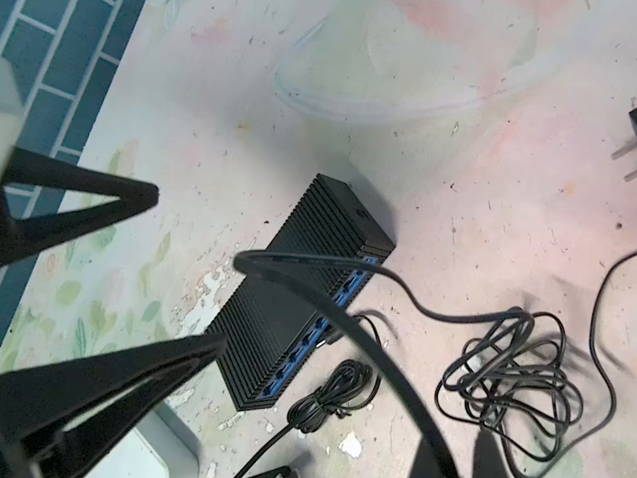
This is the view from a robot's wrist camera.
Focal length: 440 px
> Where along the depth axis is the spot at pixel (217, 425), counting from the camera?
15 inches.
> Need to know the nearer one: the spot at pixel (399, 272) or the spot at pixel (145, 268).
The spot at pixel (399, 272).
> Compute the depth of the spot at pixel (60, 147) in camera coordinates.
27 inches.
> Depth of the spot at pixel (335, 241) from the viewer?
11 inches.
